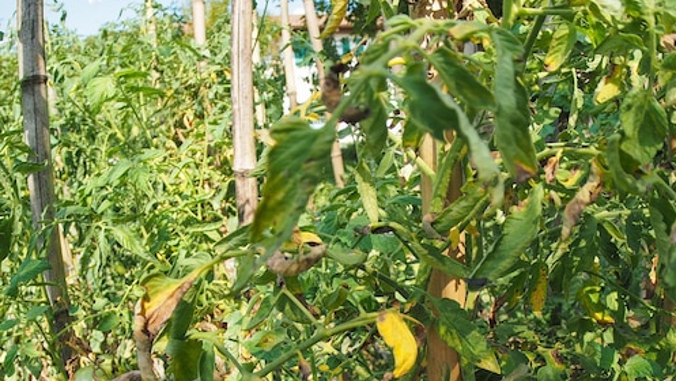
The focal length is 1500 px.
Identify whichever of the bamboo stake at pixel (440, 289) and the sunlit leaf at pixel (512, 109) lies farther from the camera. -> It would be the bamboo stake.
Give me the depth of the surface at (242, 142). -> Approximately 1.48 meters.
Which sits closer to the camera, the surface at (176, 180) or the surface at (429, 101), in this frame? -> The nearer one is the surface at (429, 101).
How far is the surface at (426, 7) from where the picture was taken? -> That's 1.27 meters.
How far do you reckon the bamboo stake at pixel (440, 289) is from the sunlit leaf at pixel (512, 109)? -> approx 0.36 meters
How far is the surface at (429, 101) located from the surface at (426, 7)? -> Just about 0.43 meters.
